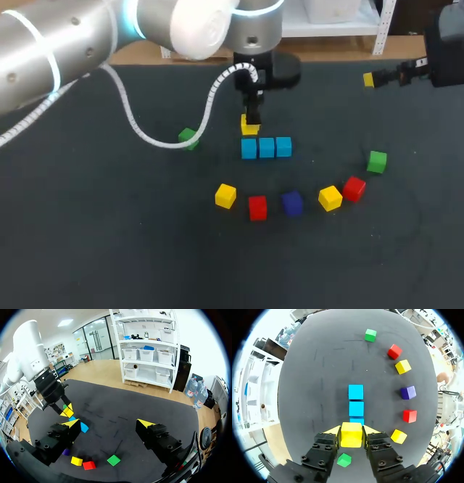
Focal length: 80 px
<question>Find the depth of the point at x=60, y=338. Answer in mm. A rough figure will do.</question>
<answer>2535 millimeters.</answer>
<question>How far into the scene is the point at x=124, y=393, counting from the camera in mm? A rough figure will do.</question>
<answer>436 millimeters.</answer>
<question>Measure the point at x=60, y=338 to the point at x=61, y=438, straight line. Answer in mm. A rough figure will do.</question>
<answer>4619 millimeters.</answer>
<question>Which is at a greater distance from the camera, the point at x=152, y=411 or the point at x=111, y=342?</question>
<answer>The point at x=111, y=342.</answer>
